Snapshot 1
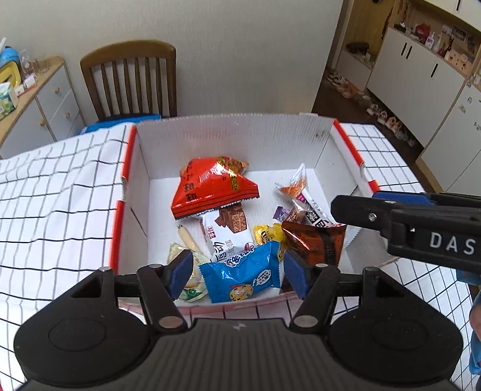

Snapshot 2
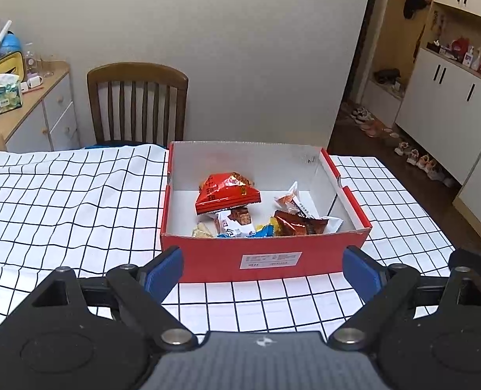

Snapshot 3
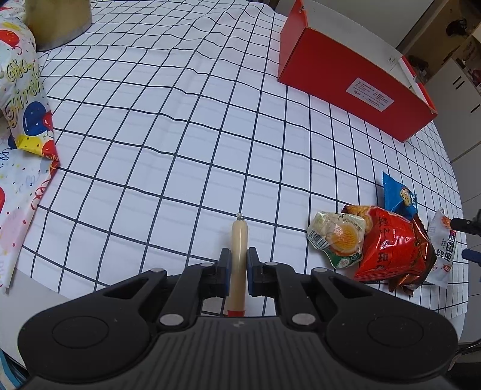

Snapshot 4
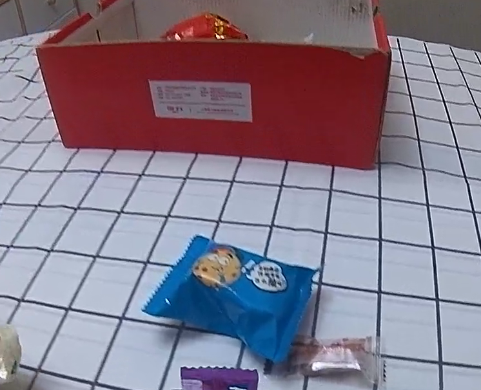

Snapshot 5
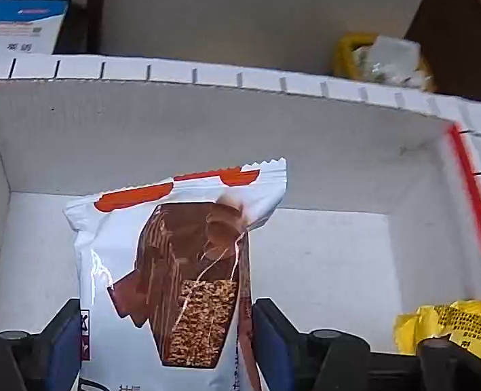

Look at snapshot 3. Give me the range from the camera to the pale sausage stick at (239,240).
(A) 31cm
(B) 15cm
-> B
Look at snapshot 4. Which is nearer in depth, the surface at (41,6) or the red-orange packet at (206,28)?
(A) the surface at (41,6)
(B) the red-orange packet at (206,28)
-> B
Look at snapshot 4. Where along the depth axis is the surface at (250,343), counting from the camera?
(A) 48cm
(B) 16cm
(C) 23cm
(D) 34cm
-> C
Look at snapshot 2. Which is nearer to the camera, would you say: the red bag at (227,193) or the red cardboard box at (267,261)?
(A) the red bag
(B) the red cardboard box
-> B
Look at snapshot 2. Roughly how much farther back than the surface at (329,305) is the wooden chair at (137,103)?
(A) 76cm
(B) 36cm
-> A
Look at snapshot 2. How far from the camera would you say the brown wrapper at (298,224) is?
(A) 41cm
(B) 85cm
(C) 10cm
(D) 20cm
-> A
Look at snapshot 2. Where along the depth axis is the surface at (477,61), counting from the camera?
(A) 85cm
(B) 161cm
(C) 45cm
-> B
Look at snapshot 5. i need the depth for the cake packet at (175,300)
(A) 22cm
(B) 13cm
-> B
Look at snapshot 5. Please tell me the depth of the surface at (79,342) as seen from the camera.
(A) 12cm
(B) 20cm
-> A
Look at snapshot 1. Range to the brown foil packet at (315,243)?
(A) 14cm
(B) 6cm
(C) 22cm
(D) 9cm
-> C
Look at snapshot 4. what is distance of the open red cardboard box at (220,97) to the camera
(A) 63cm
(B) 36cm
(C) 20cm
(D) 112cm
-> B
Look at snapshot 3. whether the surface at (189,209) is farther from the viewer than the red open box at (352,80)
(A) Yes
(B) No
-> B
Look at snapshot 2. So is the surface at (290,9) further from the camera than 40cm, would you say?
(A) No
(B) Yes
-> B
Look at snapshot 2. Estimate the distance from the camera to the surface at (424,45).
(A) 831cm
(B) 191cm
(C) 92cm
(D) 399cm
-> B
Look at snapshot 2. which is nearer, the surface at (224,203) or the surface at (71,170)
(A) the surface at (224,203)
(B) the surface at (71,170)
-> A
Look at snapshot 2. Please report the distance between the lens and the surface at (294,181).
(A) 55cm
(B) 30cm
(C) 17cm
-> A
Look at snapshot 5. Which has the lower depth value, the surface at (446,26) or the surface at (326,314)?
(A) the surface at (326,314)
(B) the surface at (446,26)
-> A
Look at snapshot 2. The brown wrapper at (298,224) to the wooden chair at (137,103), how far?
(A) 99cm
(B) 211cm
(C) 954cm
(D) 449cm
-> A
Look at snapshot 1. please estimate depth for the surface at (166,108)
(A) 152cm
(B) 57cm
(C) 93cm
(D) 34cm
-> C
